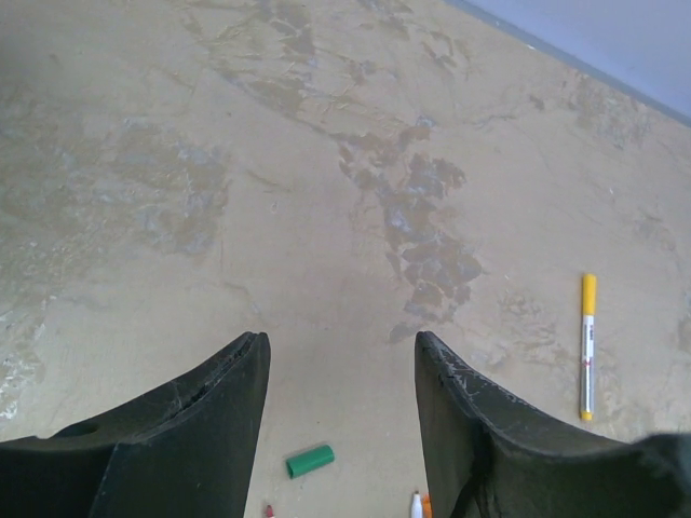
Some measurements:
Subtracting the depth of the point at [205, 79] from that of the point at [469, 109] gives 4.4 inches.
Subtracting the depth of the point at [412, 492] from that of the point at [627, 144] gives 8.5 inches.
Subtracting the depth of the point at [78, 407] from that of the point at [192, 65] gives 2.7 inches.
The z-distance from the camera to the point at [356, 210] is 14.3 inches.
